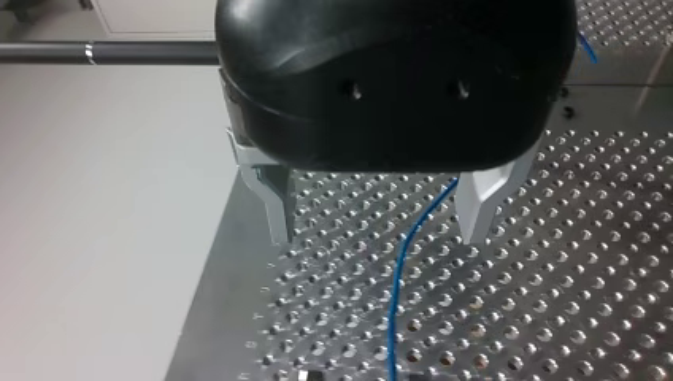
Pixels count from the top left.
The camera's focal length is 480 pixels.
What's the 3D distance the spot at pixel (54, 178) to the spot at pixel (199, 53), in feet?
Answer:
3.6 ft
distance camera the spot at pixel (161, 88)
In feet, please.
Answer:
5.6 ft
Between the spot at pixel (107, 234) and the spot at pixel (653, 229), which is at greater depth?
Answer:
the spot at pixel (107, 234)
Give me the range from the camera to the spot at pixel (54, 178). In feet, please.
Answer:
4.8 ft
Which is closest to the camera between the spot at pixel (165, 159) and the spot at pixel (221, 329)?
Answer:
the spot at pixel (221, 329)
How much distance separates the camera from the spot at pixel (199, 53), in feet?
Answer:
2.0 ft
